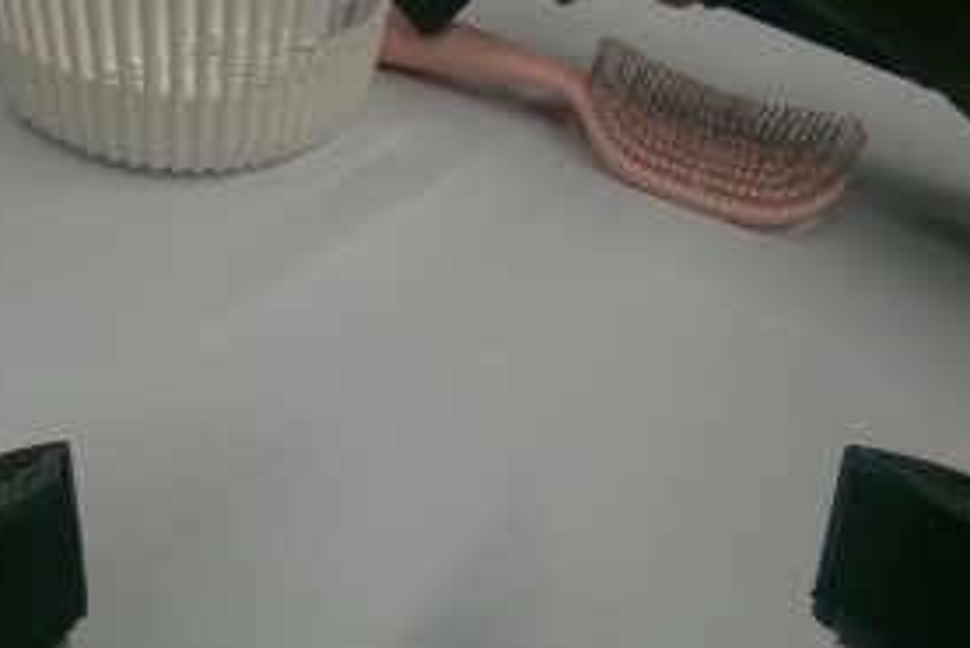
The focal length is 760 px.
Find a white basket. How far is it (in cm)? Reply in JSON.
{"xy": [176, 85], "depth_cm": 23.6}
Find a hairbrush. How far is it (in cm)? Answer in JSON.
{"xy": [744, 159], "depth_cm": 33.5}
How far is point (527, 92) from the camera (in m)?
0.364
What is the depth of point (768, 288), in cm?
29.4
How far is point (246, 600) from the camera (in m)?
0.170
